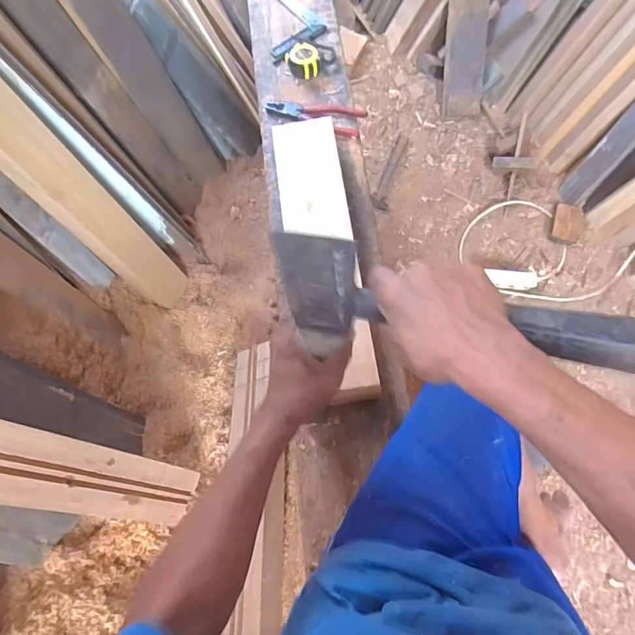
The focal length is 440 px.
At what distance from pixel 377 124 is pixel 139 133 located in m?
0.790

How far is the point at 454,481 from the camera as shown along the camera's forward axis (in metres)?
0.492

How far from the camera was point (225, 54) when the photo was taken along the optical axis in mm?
1291

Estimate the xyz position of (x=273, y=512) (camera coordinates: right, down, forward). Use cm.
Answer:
(-7.9, 34.7, 78.0)

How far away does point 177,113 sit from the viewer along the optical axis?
1.169 m

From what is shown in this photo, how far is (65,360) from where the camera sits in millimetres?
859

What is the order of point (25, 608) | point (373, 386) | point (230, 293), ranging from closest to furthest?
1. point (373, 386)
2. point (25, 608)
3. point (230, 293)

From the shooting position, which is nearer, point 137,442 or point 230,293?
point 137,442

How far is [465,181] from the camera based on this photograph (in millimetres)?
1427

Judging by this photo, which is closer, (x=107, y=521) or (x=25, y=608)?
(x=25, y=608)

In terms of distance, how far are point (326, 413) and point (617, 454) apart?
411 mm

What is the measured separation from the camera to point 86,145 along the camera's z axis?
946 mm

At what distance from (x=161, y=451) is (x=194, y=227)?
669 mm

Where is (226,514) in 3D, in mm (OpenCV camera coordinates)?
(-83, 180, 398)

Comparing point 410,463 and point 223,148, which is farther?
point 223,148

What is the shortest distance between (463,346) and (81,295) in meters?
0.891

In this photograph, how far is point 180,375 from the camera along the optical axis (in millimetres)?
1031

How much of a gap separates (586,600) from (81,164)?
1.546 meters

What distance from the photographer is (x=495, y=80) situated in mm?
1480

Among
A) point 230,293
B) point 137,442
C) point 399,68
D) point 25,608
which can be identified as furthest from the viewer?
point 399,68

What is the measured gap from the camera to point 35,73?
86.7 centimetres

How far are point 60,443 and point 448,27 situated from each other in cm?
157.8

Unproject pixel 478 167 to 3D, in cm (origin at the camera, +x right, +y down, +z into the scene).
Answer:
(53.2, -49.3, 144.0)
